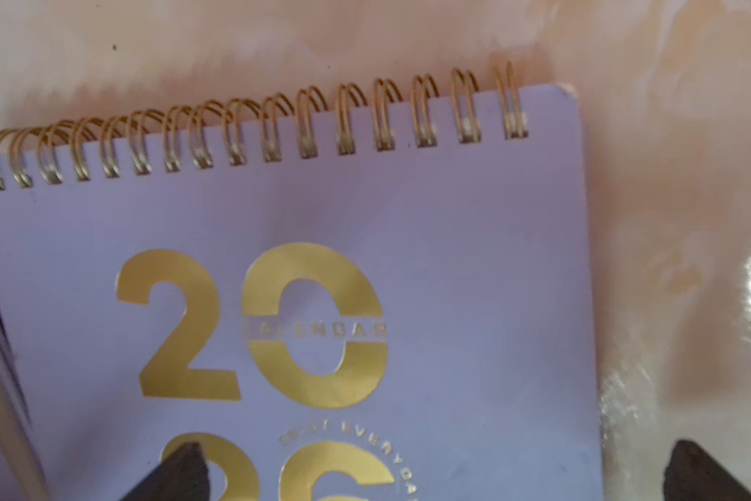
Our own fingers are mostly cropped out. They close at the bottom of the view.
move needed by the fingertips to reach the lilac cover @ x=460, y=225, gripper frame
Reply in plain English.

To get to the lilac cover @ x=460, y=225: 0.2 inches to the right, 1.4 inches up and 1.1 inches forward.

